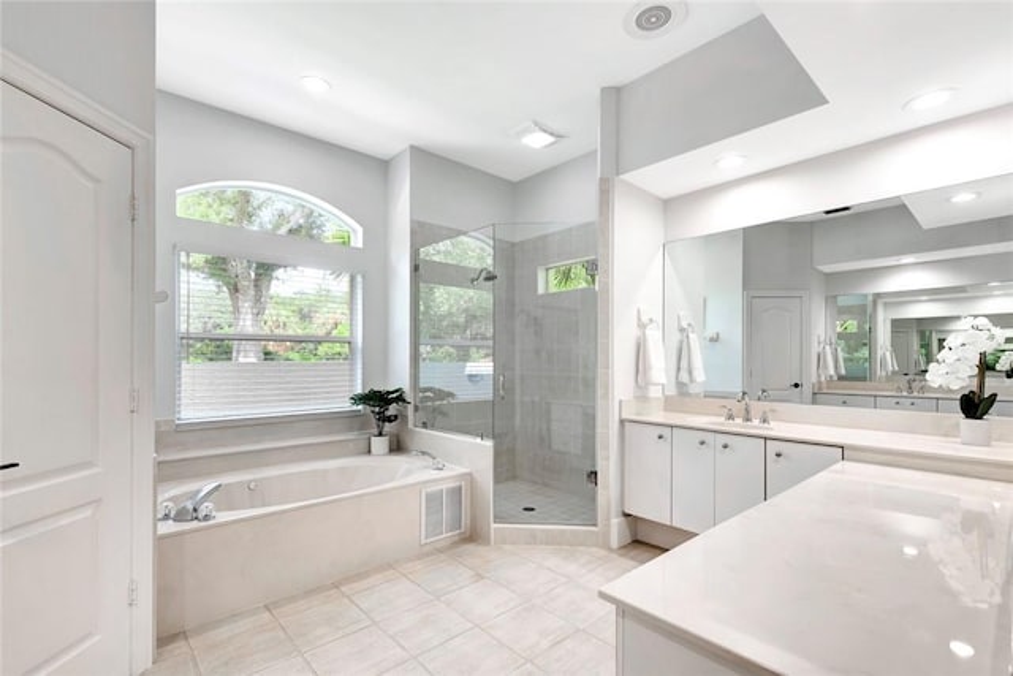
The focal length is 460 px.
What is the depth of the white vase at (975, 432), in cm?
211.9
